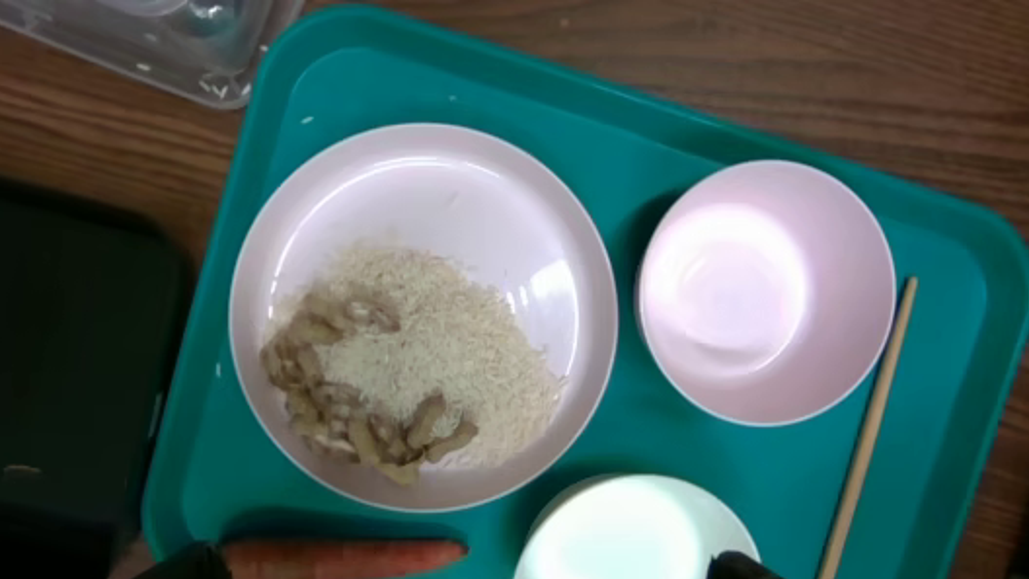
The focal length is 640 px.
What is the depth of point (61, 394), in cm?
31.5
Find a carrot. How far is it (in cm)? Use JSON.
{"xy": [275, 564], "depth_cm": 30.1}
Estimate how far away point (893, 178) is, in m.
0.32
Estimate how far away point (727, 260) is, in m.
0.32
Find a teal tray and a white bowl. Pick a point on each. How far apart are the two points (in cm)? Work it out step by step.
Teal tray: at (365, 69), depth: about 31.2 cm
White bowl: at (768, 275), depth: about 32.5 cm
Offset in the image plane: about 22.9 cm
Depth offset = 32.5 - 31.2 = 1.3 cm
Total distance = sqrt(offset in the image plane^2 + depth offset^2) = sqrt(22.9^2 + 1.3^2) = 22.9 cm
